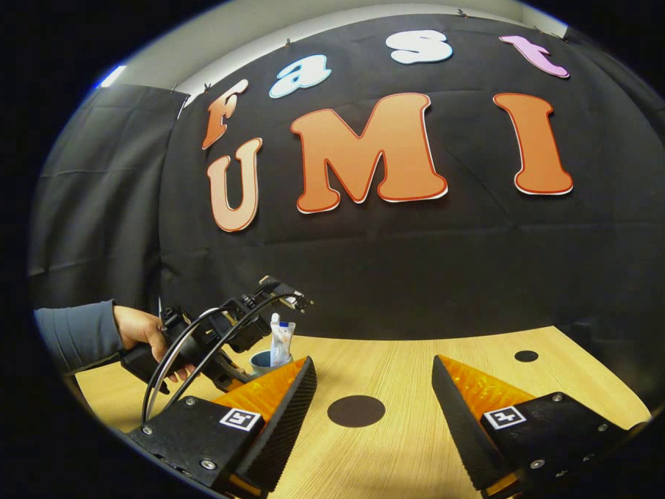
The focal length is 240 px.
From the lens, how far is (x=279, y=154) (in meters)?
0.60

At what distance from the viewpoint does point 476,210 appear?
1.331 ft

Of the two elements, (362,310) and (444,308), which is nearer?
(444,308)

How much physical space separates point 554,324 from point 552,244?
24.3 centimetres

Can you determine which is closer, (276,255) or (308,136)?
(308,136)

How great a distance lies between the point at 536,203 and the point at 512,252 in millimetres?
133

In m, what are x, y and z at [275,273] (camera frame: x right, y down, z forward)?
(-0.169, 0.078, 0.670)

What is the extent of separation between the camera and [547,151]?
0.29 meters

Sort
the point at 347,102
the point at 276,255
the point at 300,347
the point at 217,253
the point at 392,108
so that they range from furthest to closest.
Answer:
1. the point at 217,253
2. the point at 276,255
3. the point at 300,347
4. the point at 347,102
5. the point at 392,108

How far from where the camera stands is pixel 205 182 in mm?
789

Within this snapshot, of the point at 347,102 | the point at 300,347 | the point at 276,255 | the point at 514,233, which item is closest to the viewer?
the point at 514,233

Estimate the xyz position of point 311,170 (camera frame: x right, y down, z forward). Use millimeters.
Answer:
(-57, -224, 559)

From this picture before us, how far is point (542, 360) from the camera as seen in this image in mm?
265

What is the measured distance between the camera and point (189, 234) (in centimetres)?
83.5

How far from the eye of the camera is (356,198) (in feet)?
1.70

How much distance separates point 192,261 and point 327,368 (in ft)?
2.38

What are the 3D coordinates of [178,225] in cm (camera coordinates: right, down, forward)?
(-67.0, -12.0, 85.1)

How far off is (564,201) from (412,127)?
384 millimetres

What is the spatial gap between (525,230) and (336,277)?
0.46 metres

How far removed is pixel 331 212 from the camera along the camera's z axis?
0.56 meters

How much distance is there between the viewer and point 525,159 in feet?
1.07

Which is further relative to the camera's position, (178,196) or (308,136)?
(178,196)

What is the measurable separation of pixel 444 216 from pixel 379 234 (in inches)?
5.87
